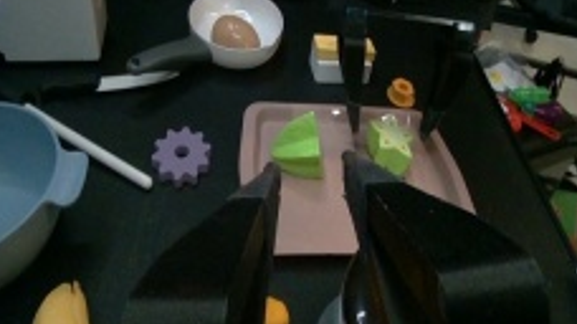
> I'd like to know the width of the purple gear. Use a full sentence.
Edge to edge, the purple gear spans 0.050 m.
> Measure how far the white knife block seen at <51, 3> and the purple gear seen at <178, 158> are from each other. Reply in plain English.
Straight-line distance, the white knife block seen at <51, 3> to the purple gear seen at <178, 158>: 0.180 m.
